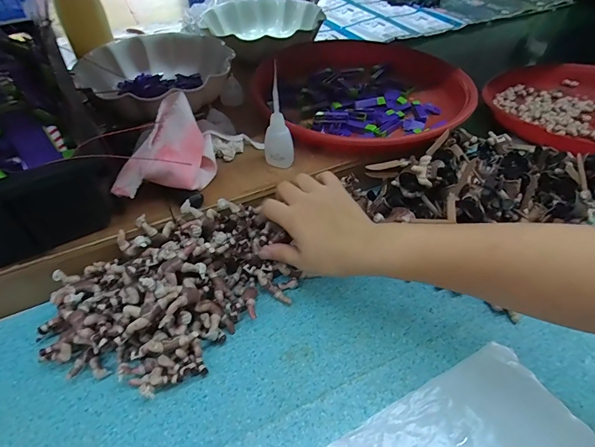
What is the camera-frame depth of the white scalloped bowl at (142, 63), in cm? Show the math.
Edge pixels: (75, 86), (234, 53)
Real size parallel to the image plane ≈ 24.4 cm
Size in pixels = sqrt((234 - 75)^2 + (86 - 53)^2) = 162 px
Focal length ≈ 370 px
Distance from the camera = focal length * real size / size in pixels = 370 * 24.4 / 162 = 55.7 cm
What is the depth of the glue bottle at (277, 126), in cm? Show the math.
Edge pixels: (275, 59), (274, 167)
Real size parallel to the image plane ≈ 12.2 cm
Size in pixels = sqrt((275 - 274)^2 + (167 - 59)^2) = 108 px
Distance from the camera = focal length * real size / size in pixels = 370 * 12.2 / 108 = 41.8 cm
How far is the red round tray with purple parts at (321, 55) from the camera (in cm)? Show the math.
Edge pixels: (251, 97), (478, 97)
Real size parallel to the image plane ≈ 34.1 cm
Size in pixels = 478 - 251 = 227 px
Distance from the camera = focal length * real size / size in pixels = 370 * 34.1 / 227 = 55.6 cm
